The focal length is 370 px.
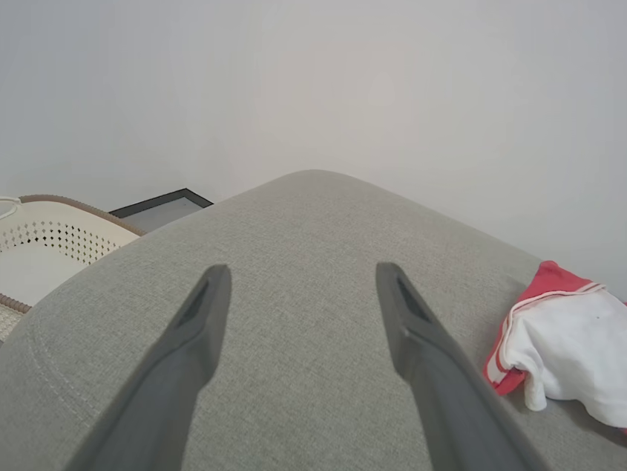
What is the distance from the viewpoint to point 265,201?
0.434 meters

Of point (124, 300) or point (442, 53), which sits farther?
point (442, 53)

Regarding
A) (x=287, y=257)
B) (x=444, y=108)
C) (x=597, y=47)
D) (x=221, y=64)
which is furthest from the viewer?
(x=221, y=64)

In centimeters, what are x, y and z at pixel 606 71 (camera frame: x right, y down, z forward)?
(44.6, -24.8, 53.6)

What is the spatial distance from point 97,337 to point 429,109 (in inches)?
25.39

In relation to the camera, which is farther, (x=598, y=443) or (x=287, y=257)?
(x=287, y=257)

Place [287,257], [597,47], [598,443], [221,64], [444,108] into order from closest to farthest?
1. [598,443]
2. [287,257]
3. [597,47]
4. [444,108]
5. [221,64]

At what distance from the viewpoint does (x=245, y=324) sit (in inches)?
10.93

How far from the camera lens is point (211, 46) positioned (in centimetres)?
84.0

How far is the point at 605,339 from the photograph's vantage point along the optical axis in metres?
0.251

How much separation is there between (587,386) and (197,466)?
25.7 centimetres

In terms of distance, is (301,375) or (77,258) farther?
(77,258)

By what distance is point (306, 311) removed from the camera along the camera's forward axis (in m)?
0.298

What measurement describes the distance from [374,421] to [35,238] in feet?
2.142

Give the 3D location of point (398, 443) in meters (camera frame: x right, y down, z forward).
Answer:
(0.052, 0.128, 0.233)

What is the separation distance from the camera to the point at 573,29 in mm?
525

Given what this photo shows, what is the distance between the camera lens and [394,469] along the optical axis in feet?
0.731

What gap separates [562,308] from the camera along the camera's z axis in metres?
0.265

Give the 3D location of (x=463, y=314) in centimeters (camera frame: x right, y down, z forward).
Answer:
(13.0, 6.9, 32.6)

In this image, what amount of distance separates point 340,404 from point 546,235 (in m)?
0.621

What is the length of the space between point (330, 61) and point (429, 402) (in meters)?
0.763

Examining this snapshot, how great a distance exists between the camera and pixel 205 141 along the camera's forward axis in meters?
0.983

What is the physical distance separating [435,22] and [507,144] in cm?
24.8
